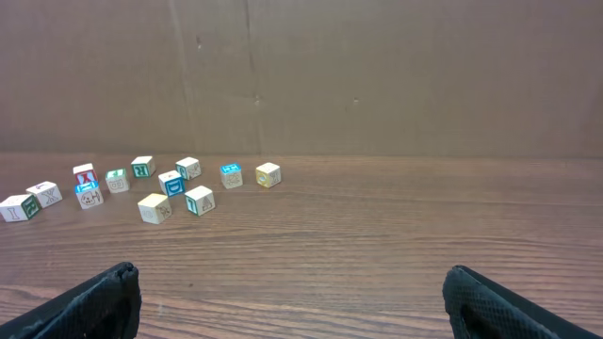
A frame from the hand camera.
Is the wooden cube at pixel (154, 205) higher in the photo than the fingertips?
Yes

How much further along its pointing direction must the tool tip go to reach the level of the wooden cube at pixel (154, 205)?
29.5 centimetres

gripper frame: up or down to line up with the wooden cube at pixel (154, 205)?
Down

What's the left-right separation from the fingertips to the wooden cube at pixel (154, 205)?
Left by 20.6 centimetres

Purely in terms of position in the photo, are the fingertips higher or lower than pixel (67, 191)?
Lower

